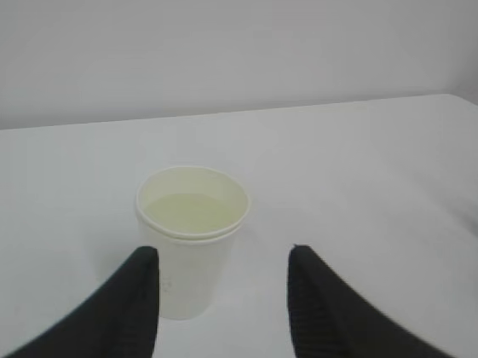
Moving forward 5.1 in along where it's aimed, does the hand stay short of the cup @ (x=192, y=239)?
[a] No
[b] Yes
a
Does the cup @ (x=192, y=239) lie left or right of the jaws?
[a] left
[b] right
a
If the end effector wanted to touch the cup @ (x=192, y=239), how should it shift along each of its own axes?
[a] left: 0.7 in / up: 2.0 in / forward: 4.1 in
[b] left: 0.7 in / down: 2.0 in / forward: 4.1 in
b
